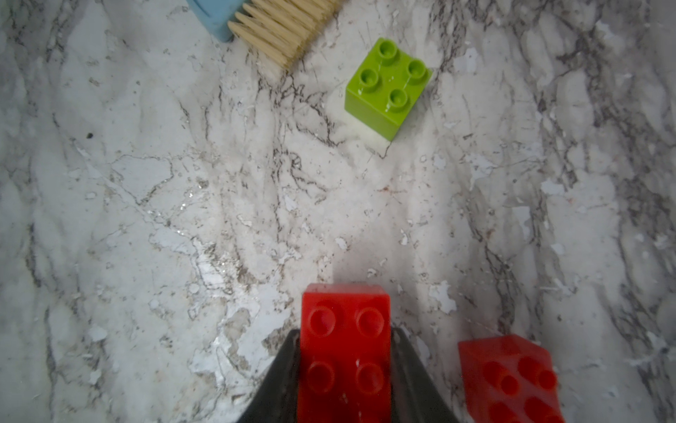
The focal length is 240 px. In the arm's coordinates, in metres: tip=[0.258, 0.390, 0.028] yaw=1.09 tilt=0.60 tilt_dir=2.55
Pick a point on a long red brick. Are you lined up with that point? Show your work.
Long red brick: pixel (345, 329)
Going straight down, the gripper lands at: (341, 345)
Gap right in the image ≈ 0.001 m
Gap up in the image ≈ 0.009 m
Image right, in the arm's axes = (cos(yaw), sin(yaw)) = (cos(1.09), sin(1.09)) = (0.462, 0.887)
Image up, in the arm's axes = (-sin(yaw), cos(yaw)) = (-0.887, 0.462)
Move = gap right × image right + gap up × image up = 0.001 × (0.462, 0.887) + 0.009 × (-0.887, 0.462) = (-0.008, 0.005) m
New position = tip + move = (0.258, 0.390) + (-0.008, 0.005) = (0.250, 0.395) m
Distance to move = √((-0.008)² + 0.005²) = 0.009 m
Lined up (within 0.02 m)? 0.009 < 0.02, so yes
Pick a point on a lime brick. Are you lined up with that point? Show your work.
Lime brick: pixel (387, 80)
Going straight down, the gripper lands at: (341, 345)
Gap right in the image ≈ 0.021 m
Gap up in the image ≈ 0.111 m
Image right, in the arm's axes = (cos(yaw), sin(yaw)) = (cos(1.09), sin(1.09)) = (0.462, 0.887)
Image up, in the arm's axes = (-sin(yaw), cos(yaw)) = (-0.887, 0.462)
Move = gap right × image right + gap up × image up = 0.021 × (0.462, 0.887) + 0.111 × (-0.887, 0.462) = (-0.089, 0.070) m
New position = tip + move = (0.258, 0.390) + (-0.089, 0.070) = (0.169, 0.460) m
Distance to move = √((-0.089)² + 0.070²) = 0.113 m
Lined up (within 0.02 m)? 0.113 ≥ 0.02, so no
